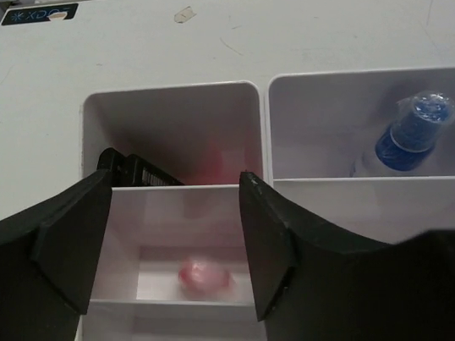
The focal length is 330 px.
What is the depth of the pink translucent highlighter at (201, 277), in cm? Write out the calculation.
Physical size ≈ 3.8 cm
Opposite edges: (178, 277), (232, 277)
Apparent size = 232 − 178 = 54 px
Distance from the camera = focal length × physical size ÷ apparent size = 330 × 3.8 ÷ 54 = 23.2 cm
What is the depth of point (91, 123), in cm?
18.4
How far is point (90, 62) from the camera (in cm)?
39.5
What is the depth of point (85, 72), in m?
0.386
